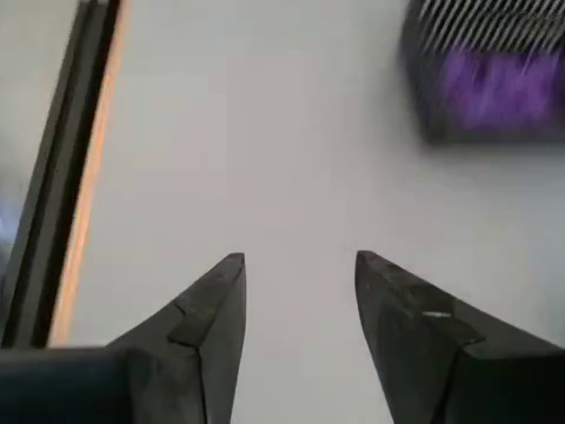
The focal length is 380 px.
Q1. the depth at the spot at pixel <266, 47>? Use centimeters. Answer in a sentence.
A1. The estimated depth of the spot at pixel <266, 47> from the camera is 27.5 cm.

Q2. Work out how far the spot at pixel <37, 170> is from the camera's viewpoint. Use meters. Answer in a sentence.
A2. Relative to the camera, the spot at pixel <37, 170> sits at a depth of 0.219 m.

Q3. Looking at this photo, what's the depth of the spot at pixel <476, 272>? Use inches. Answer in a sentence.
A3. The distance between the lens and the spot at pixel <476, 272> is 9.2 in.

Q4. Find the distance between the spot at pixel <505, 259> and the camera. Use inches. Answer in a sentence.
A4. The distance from the camera to the spot at pixel <505, 259> is 9.5 in.

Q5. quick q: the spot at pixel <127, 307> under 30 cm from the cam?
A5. Yep.

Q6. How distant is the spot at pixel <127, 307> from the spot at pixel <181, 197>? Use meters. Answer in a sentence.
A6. A straight line from the spot at pixel <181, 197> to the spot at pixel <127, 307> would be 0.070 m long.

